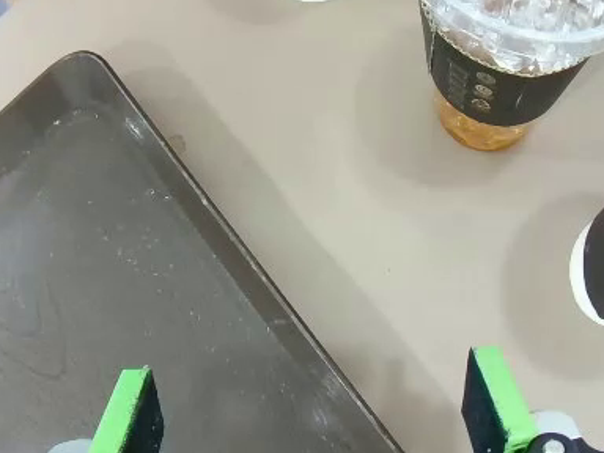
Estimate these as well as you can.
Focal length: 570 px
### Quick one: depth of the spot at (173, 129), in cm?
approximately 32.5 cm

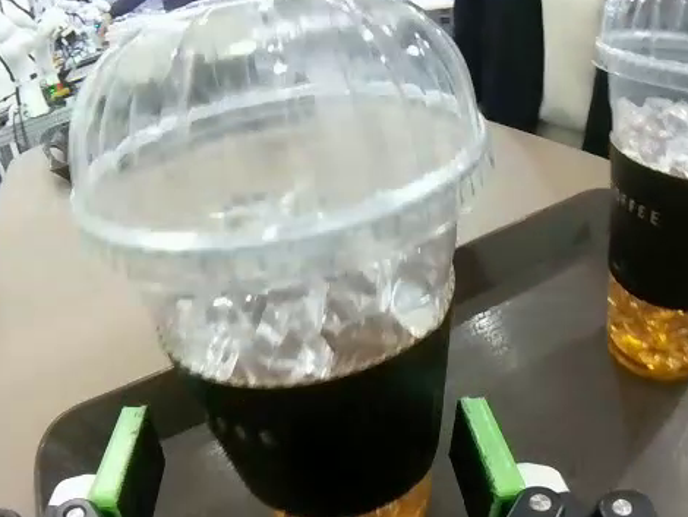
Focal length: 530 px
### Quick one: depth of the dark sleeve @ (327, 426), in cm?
approximately 10.9 cm

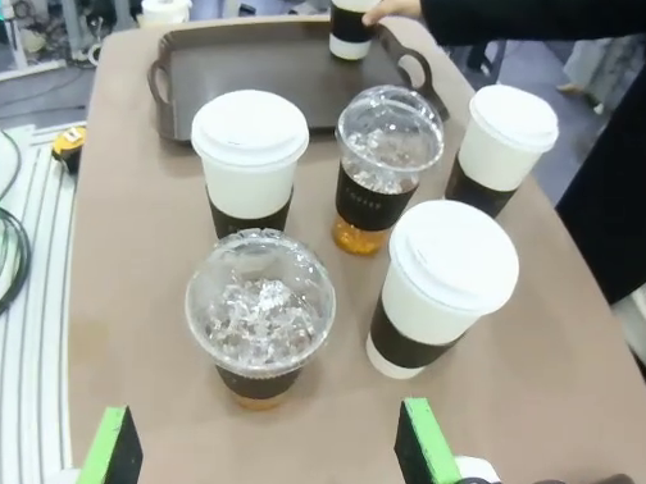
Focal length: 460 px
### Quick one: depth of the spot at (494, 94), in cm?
approximately 41.7 cm

